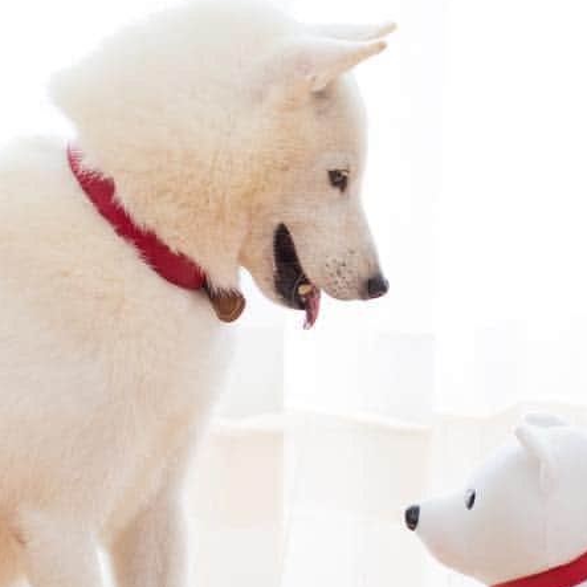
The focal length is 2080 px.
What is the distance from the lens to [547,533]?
6.82ft

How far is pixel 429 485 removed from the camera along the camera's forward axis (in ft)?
11.2

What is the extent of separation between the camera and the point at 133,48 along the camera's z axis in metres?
2.14

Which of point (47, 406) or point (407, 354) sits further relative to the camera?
point (407, 354)

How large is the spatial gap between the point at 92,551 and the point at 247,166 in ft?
1.46

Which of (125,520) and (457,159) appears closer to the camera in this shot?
(125,520)

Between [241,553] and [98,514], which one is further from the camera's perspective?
[241,553]

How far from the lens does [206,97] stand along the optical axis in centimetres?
210

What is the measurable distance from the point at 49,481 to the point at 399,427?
1604mm

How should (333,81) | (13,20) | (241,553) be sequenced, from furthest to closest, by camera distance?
(13,20)
(241,553)
(333,81)

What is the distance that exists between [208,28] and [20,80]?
1.62 m

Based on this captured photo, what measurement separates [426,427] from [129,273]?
163 centimetres

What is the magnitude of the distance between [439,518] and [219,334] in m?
0.31

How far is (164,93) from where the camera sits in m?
2.11

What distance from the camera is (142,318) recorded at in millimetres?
2143

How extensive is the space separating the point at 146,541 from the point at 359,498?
3.33 feet

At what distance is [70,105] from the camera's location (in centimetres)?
217

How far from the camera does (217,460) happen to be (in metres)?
3.54

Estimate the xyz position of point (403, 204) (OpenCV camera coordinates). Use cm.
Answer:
(20, -16, 369)

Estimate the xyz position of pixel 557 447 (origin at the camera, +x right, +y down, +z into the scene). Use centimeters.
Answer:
(27, 15, 209)

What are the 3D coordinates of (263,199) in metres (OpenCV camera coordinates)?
(-0.03, -0.10, 2.13)

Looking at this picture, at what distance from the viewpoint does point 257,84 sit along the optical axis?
2.09m

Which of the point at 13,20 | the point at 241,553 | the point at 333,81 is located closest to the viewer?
the point at 333,81
